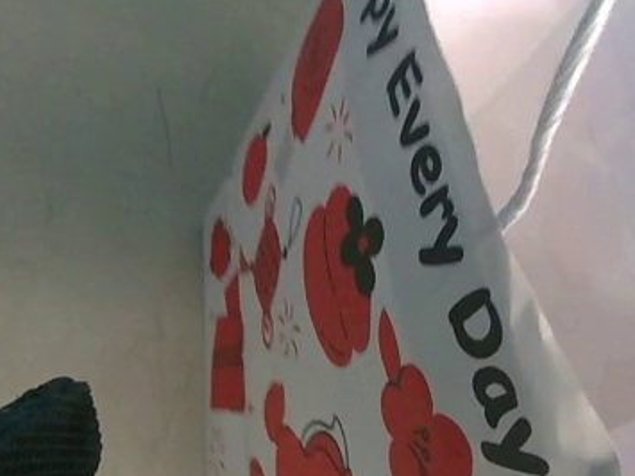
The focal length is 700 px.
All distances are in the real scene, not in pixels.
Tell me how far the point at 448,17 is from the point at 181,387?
23.3cm

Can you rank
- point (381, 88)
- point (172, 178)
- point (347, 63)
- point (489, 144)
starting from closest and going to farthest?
1. point (381, 88)
2. point (347, 63)
3. point (489, 144)
4. point (172, 178)

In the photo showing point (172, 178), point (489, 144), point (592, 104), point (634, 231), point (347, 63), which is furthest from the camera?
point (172, 178)

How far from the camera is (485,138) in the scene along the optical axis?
32.7 cm

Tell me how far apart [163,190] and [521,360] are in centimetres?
31.6

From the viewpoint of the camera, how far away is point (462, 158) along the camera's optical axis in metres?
0.168

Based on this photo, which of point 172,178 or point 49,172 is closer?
point 49,172

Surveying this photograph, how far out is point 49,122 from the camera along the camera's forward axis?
0.422 m

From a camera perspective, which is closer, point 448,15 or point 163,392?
point 448,15

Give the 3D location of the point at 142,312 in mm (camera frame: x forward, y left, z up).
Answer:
(393, 92, -39)

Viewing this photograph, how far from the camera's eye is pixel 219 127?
46.8cm

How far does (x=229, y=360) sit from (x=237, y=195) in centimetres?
7.9

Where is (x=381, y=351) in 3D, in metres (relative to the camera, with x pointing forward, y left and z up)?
(0.202, -0.019, -0.032)

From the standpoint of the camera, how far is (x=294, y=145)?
0.893 feet

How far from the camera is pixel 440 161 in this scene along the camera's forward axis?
0.176 m

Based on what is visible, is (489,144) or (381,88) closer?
(381,88)

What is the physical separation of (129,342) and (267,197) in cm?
13.3

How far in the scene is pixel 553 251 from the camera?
1.007 feet

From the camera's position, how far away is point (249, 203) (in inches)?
12.90

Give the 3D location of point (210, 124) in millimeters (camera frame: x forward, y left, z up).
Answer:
(466, 69, 75)

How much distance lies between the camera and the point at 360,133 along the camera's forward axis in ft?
0.716

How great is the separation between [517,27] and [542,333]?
0.177 metres

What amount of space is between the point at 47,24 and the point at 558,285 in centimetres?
35.1
